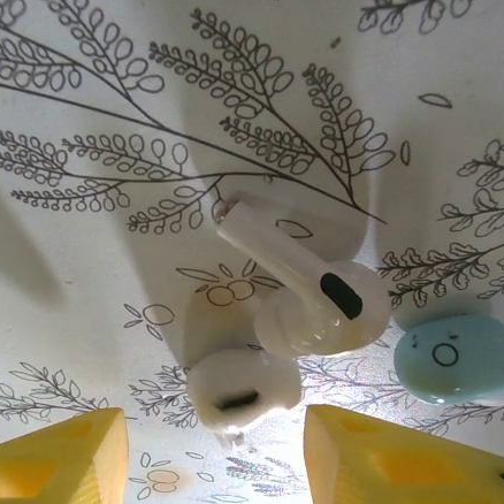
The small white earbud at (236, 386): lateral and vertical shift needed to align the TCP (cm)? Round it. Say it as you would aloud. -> right zero centimetres, up one centimetre
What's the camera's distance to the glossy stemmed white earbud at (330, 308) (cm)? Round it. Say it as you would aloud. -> six centimetres
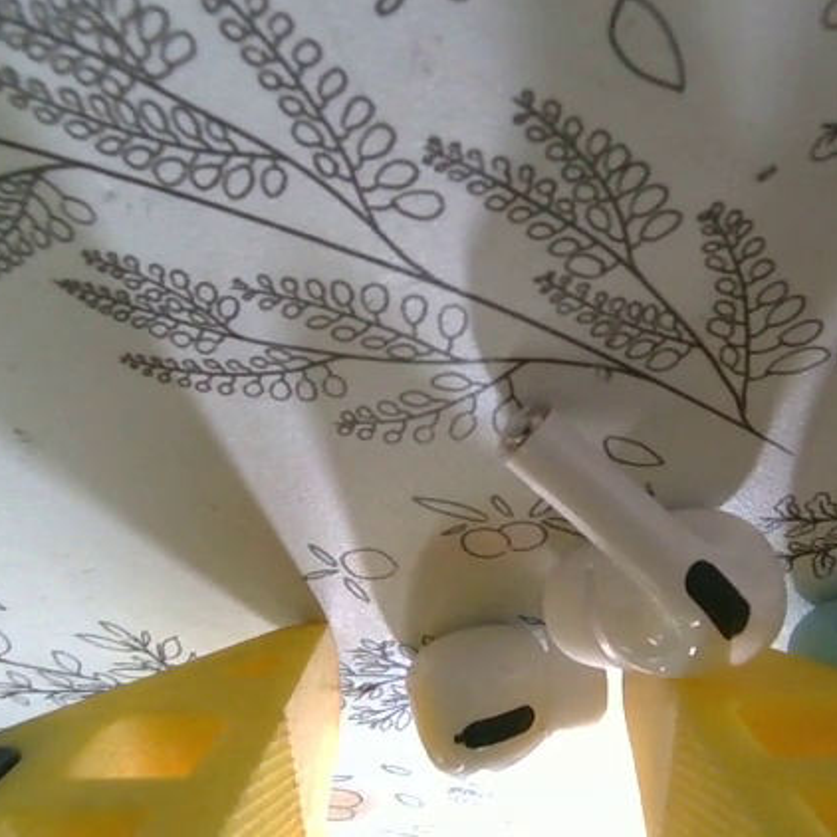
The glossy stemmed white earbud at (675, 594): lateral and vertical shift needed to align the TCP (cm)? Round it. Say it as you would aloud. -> right one centimetre, up three centimetres
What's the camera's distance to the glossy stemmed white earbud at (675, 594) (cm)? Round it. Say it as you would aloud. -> six centimetres
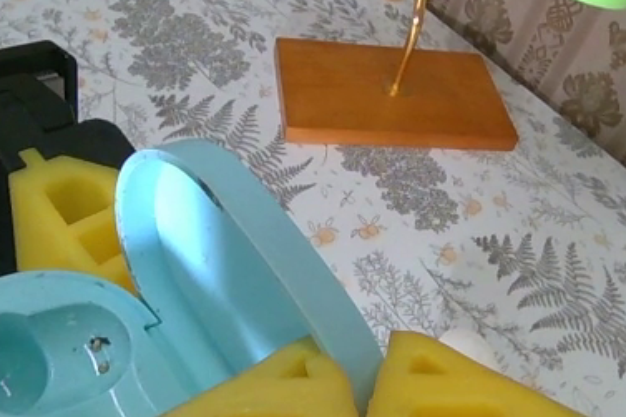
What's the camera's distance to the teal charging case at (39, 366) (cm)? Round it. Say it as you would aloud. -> ten centimetres
